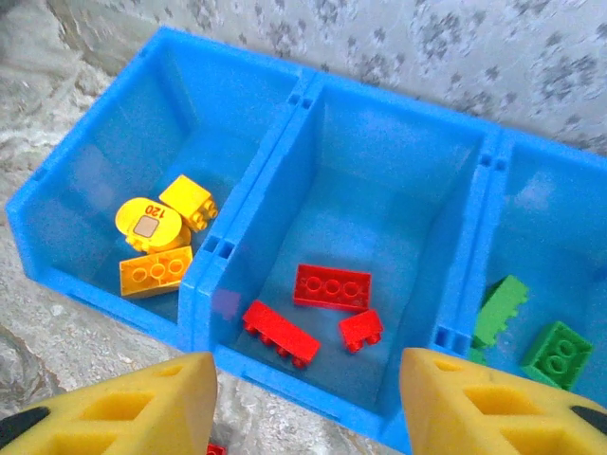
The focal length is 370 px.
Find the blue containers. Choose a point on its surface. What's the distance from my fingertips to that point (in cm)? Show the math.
Where the fingertips would meet: at (308, 368), depth ≈ 9.3 cm
Blue containers: at (257, 218), depth ≈ 26.0 cm
Ahead = object depth − fingertip depth = 26.0 − 9.3 = 16.7 cm
Right of the fingertips ≈ -3.4 cm
Down from the fingertips ≈ -4.2 cm
Distance = √(ahead² + right² + down²) = √(16.7² + (-3.4)² + (-4.2)²) = 17.6 cm
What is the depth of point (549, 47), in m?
0.31
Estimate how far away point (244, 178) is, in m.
0.26
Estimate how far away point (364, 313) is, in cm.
29.9
